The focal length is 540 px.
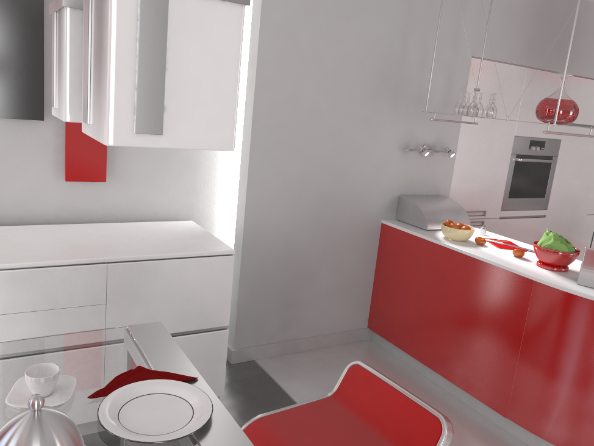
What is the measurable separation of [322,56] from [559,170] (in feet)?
8.39

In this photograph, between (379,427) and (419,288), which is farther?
(419,288)

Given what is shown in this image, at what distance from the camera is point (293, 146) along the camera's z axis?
10.5 ft

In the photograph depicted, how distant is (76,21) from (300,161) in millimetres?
2744

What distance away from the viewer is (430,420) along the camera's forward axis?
1.43 metres

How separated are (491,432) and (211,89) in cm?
298

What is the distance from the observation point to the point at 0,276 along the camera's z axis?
213cm

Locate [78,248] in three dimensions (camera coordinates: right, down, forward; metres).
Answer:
(-0.98, 0.11, 2.41)

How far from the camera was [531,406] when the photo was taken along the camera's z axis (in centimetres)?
275

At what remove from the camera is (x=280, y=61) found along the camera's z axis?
3033 mm

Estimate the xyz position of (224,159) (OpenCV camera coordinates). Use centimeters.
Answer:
(-43, -38, 323)

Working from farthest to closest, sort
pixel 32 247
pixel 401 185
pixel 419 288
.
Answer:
1. pixel 401 185
2. pixel 419 288
3. pixel 32 247

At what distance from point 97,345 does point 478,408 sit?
2458 mm

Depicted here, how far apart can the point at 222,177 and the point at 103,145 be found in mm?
729

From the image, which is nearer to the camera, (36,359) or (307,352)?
(36,359)

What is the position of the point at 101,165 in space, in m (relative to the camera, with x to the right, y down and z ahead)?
(-1.02, -0.30, 2.82)

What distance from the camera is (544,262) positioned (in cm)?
287

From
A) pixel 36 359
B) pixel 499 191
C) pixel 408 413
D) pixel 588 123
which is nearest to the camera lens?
pixel 36 359

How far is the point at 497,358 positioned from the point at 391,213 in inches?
47.9

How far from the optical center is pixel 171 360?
49.8 inches

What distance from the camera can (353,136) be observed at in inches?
134

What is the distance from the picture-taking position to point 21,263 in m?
2.16

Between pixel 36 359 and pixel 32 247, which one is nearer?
pixel 36 359
